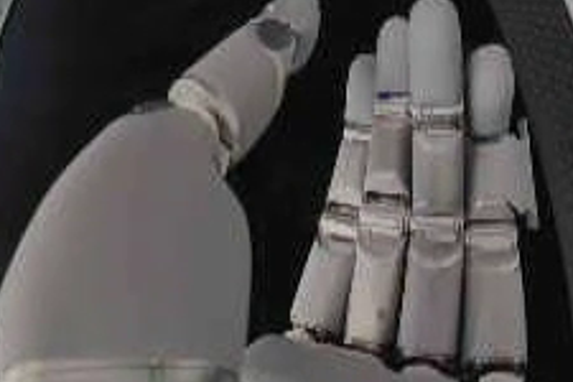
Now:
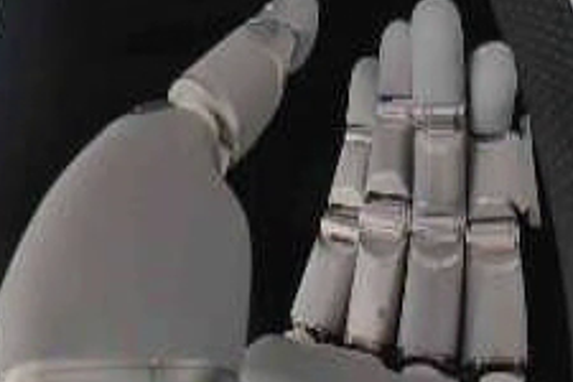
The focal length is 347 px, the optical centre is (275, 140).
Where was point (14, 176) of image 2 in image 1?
[24, 190]
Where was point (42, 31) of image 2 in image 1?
[54, 47]
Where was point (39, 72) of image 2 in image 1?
[51, 87]
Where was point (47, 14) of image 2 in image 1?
[59, 29]
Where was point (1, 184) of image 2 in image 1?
[11, 197]
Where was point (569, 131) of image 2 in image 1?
out of view
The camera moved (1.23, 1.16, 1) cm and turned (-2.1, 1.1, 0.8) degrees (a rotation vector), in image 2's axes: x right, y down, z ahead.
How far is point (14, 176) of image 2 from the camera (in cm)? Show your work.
Match in image 1: (24, 190)
Lens distortion: too large to triangulate
Depth by eye ≈ 94.6 cm
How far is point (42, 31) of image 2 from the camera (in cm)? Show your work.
Match in image 1: (54, 47)
Lens distortion: too large to triangulate
Depth by eye ≈ 110.2 cm
